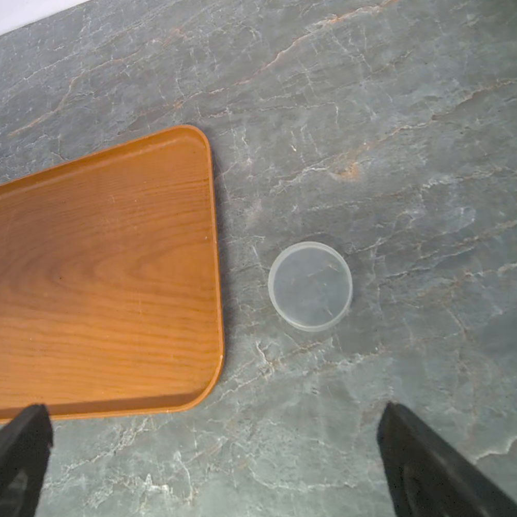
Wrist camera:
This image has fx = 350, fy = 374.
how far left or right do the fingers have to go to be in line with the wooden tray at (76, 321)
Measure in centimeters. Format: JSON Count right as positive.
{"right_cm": -12}
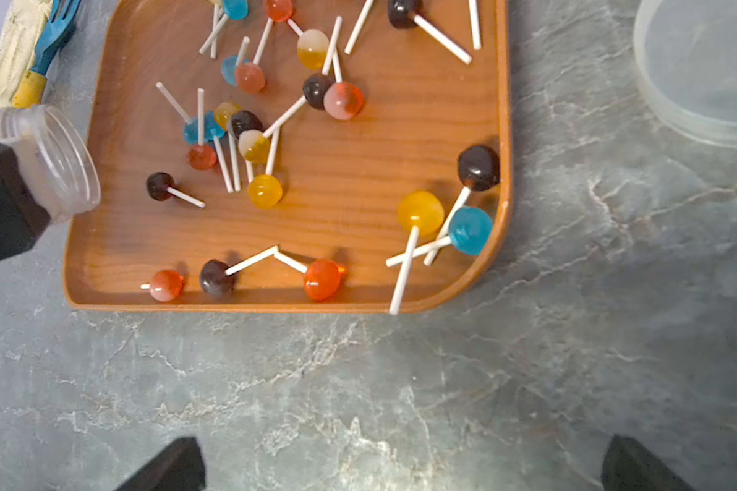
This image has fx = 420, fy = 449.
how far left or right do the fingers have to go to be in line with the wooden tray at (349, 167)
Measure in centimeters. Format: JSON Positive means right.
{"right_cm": -2}
